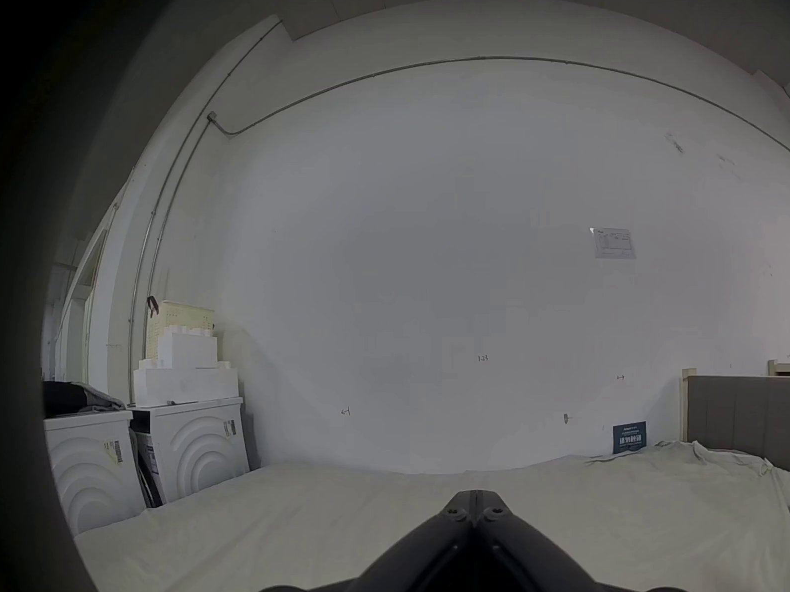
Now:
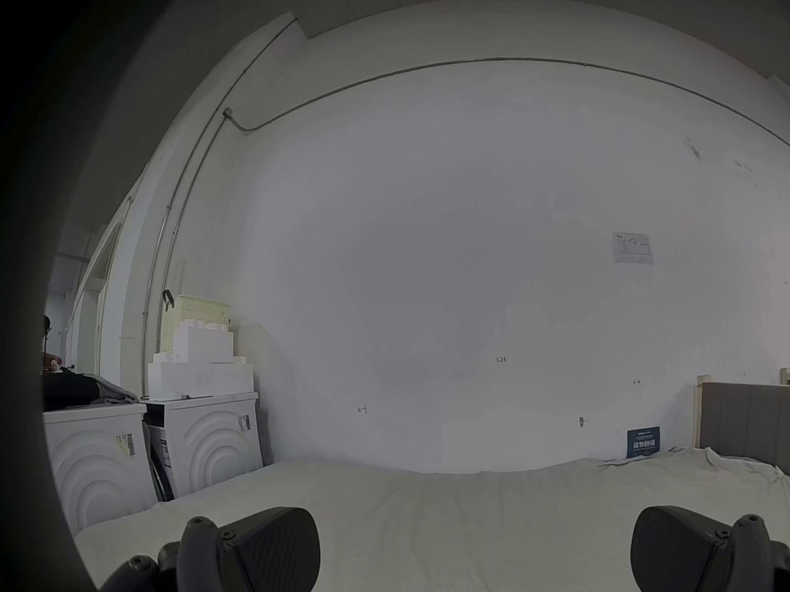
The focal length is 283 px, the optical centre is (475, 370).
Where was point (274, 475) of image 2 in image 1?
[260, 479]
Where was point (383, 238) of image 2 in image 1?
[363, 239]
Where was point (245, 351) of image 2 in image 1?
[229, 356]
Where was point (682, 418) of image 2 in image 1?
[669, 412]
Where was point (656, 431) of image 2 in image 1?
[642, 426]
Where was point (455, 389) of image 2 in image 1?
[437, 389]
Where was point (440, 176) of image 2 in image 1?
[420, 175]
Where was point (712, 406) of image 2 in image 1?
[698, 399]
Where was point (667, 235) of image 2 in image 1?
[649, 229]
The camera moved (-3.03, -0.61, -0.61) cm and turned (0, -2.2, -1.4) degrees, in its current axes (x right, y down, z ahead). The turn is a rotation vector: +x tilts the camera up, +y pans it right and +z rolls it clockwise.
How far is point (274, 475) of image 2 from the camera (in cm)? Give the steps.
Same point in image 1: (260, 479)
Lens distortion: too large to triangulate
Depth ≈ 92.9 cm
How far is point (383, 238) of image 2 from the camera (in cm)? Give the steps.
Same point in image 1: (363, 239)
Lens distortion: too large to triangulate
Depth ≈ 123.3 cm
